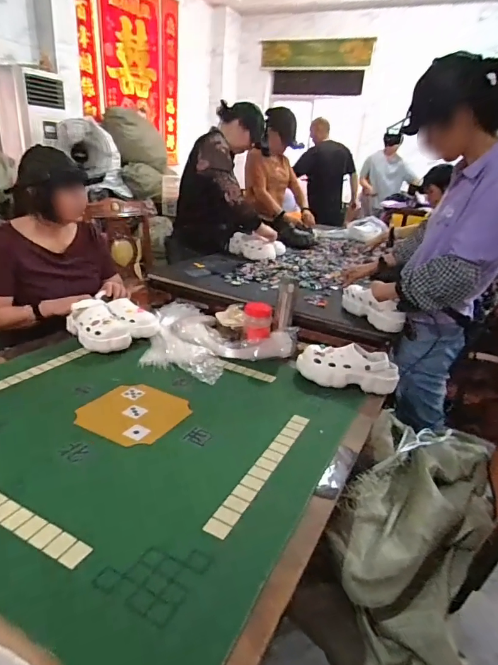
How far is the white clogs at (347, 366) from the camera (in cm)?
118.3
